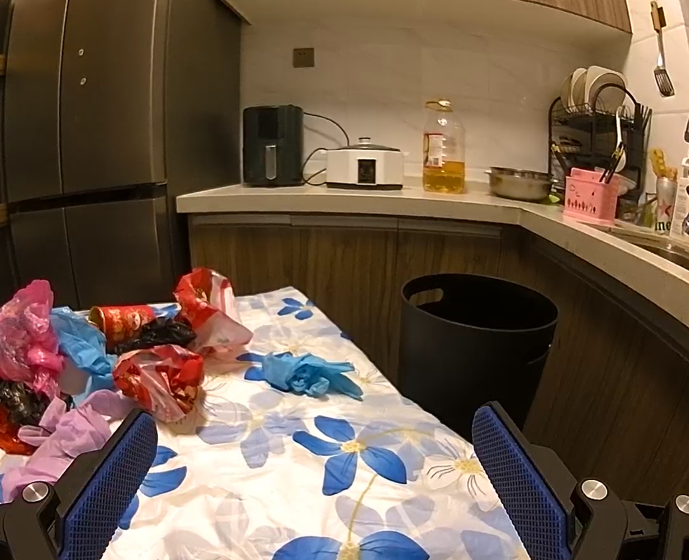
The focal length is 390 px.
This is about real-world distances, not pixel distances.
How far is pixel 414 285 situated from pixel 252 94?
4.250ft

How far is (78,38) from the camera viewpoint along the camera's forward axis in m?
0.791

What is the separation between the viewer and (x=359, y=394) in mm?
403

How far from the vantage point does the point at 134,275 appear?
39.59 inches

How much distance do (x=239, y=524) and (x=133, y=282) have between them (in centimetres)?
96.2

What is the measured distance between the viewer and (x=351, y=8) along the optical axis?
1.247 m

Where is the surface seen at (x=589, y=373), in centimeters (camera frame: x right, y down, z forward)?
(45.4, 16.1, 59.2)

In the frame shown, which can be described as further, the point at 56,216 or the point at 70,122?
the point at 56,216

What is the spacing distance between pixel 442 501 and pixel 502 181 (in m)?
1.271

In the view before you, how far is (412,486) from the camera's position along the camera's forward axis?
28.0 cm

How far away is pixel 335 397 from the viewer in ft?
1.309

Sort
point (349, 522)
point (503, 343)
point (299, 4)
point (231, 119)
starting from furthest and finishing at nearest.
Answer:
point (231, 119), point (299, 4), point (503, 343), point (349, 522)

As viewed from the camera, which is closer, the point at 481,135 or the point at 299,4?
the point at 299,4

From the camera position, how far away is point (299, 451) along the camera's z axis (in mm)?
314

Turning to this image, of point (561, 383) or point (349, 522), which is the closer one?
point (349, 522)

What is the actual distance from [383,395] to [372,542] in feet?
0.647

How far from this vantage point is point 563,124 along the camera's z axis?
1.354 m

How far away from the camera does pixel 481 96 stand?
1405 millimetres

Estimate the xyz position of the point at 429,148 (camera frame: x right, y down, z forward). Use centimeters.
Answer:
(30.3, -46.6, 129.4)

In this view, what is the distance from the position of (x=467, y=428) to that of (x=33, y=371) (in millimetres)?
500

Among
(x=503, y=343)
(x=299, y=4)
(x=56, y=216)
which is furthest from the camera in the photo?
(x=299, y=4)

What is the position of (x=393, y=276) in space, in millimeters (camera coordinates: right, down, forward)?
(138, -11, 1080)

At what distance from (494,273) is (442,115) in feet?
1.974
